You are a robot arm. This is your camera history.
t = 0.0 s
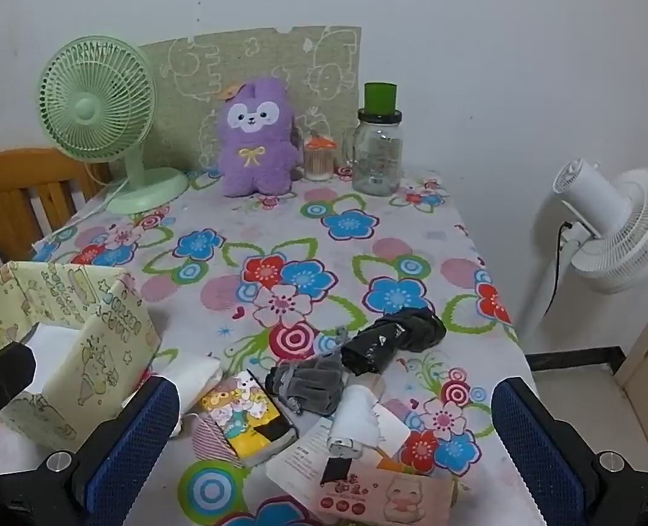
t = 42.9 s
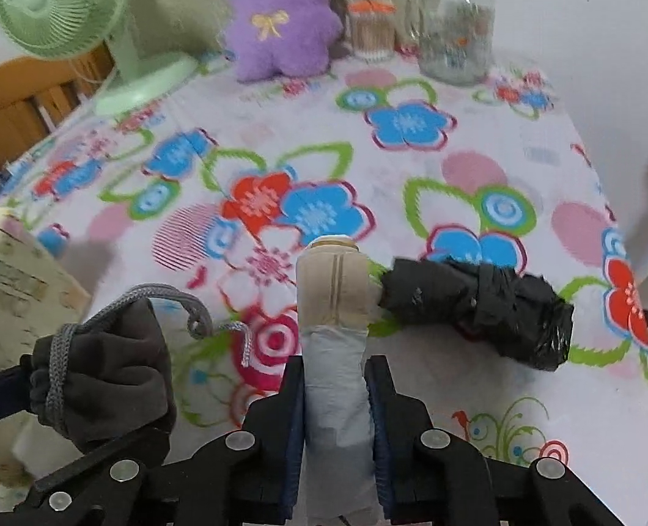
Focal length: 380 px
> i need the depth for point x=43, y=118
Approximately 690 millimeters.
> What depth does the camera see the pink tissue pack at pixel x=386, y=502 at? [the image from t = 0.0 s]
Approximately 207 millimeters.
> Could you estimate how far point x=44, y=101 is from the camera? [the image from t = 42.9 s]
Approximately 611 millimeters.
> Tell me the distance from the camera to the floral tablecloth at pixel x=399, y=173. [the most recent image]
Approximately 282 millimeters.
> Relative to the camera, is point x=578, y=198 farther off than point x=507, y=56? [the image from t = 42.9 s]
Nope.
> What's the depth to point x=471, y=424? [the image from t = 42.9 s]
Approximately 164 millimeters.
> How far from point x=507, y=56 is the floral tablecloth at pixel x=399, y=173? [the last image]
Approximately 331 millimeters.
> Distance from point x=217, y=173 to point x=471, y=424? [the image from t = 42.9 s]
Approximately 270 millimeters.
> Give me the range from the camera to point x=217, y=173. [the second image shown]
Approximately 309 millimeters.
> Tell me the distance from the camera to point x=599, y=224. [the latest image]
Approximately 232 millimeters.
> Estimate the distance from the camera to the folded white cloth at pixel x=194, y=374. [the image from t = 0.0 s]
Approximately 282 millimeters.
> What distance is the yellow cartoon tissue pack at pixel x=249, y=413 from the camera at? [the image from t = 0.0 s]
Approximately 276 millimeters.
